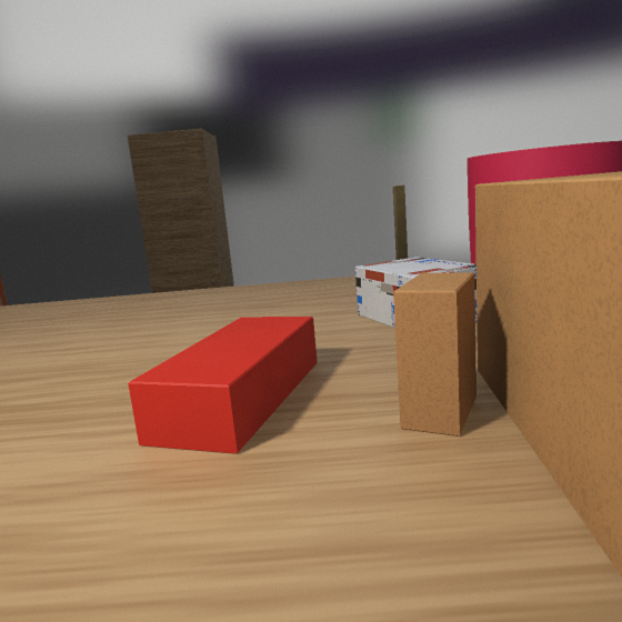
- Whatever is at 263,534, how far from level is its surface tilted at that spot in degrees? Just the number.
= 0
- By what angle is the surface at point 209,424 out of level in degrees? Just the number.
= 90
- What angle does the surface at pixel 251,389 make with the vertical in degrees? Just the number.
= 0
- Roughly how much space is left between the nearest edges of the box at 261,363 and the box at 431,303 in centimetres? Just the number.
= 6.9
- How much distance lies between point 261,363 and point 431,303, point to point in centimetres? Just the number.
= 9.1
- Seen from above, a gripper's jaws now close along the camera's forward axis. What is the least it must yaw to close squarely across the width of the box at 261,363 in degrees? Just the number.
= 72
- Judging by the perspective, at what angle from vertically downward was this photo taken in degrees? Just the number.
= 77
